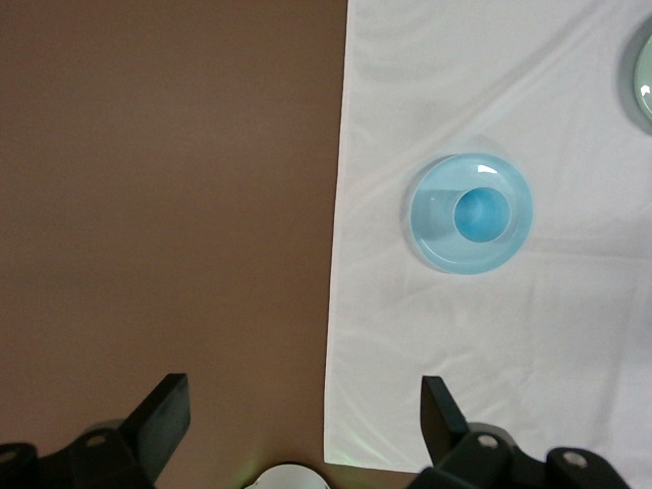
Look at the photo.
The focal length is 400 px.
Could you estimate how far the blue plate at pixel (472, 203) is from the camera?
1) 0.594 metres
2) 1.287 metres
1
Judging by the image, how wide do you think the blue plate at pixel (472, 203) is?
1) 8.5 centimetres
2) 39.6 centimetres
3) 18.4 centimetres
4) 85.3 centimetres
3
